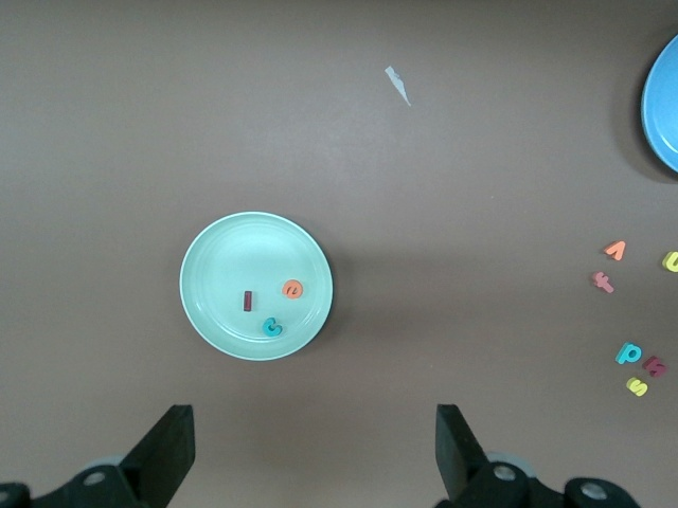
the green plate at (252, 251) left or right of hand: Left
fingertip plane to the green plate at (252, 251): 38.2 cm
